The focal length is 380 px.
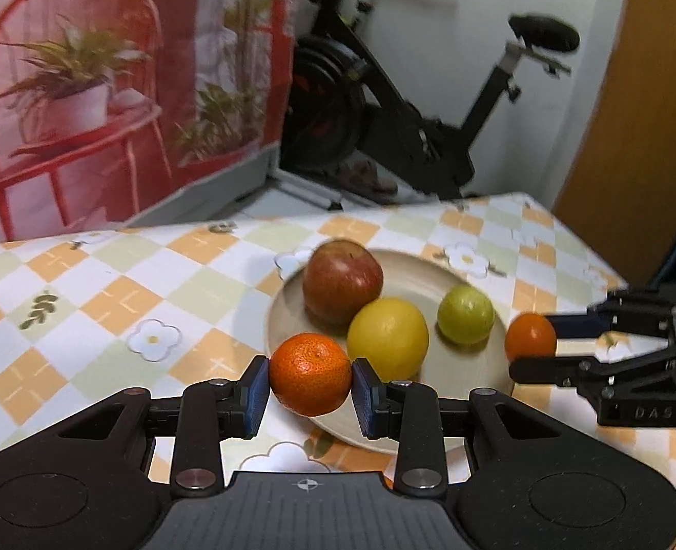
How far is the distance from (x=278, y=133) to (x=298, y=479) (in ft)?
4.223

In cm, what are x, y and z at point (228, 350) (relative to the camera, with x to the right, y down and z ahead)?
(-8.2, 5.7, 27.8)

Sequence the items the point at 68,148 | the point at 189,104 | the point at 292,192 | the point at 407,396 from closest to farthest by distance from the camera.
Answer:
the point at 407,396 → the point at 68,148 → the point at 189,104 → the point at 292,192

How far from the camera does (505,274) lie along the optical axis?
0.403 m

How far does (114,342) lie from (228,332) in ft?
0.310

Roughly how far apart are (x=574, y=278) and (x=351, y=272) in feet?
1.061

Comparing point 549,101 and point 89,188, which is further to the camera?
point 549,101

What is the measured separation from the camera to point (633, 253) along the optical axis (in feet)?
2.306

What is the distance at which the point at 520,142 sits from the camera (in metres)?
1.240

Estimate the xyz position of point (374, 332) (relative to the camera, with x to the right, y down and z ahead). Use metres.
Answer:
(0.024, 0.037, 0.244)

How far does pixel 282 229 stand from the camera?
40.8cm

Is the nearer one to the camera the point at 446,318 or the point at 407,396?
the point at 407,396

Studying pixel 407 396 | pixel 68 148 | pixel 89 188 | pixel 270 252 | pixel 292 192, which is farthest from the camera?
pixel 292 192

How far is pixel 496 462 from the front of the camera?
0.205 ft

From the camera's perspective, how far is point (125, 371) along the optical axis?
0.244m

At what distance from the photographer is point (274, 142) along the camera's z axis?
4.050 ft

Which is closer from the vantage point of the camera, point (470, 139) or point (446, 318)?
point (446, 318)

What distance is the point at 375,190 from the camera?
4.800ft

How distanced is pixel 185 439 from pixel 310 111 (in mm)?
1311

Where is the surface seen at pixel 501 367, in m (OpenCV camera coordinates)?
(0.131, 0.072, 0.280)

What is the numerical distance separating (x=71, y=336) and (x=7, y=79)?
1.709 feet

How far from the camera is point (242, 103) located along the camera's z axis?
100.0cm

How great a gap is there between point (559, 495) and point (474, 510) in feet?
0.055
